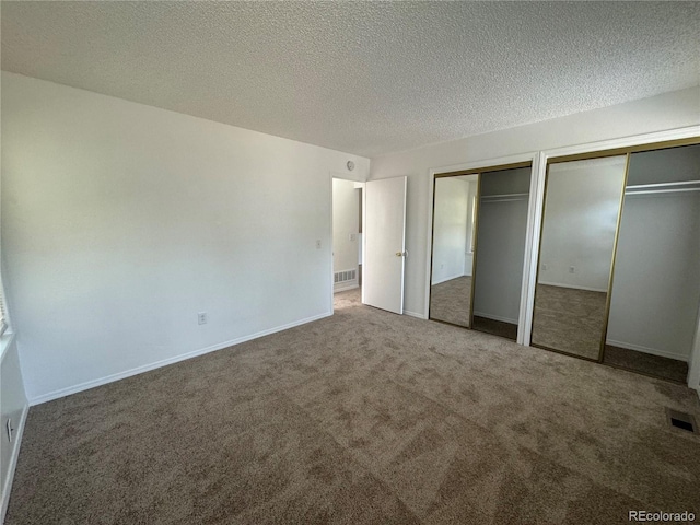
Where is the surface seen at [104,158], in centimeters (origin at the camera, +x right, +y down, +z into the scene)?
(-204, -87, 226)

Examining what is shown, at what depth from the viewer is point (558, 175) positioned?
111 inches

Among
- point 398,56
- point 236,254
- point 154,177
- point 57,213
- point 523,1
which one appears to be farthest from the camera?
point 236,254

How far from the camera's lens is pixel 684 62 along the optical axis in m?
1.80

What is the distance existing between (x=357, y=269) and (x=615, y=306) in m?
4.13

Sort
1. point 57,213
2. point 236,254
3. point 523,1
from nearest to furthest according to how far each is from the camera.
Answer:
1. point 523,1
2. point 57,213
3. point 236,254

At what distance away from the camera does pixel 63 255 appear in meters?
2.17

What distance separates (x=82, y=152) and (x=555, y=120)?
4251mm

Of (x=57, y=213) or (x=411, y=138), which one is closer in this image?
(x=57, y=213)

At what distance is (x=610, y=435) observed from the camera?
5.86 feet

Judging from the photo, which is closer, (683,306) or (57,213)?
(57,213)

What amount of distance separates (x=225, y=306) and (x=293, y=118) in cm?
214

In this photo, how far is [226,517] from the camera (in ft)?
4.26

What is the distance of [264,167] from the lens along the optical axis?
126 inches

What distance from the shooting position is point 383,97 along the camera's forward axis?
228cm

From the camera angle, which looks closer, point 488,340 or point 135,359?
point 135,359

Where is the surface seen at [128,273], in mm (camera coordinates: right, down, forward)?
(-1984, 103, 2441)

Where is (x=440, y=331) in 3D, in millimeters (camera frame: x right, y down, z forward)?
(1158, 891, 3498)

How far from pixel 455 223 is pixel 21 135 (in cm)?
421

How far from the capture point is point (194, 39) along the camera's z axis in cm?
158

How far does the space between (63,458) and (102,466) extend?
11.2 inches

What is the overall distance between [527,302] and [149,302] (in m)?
3.90

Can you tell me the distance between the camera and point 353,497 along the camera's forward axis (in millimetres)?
1392
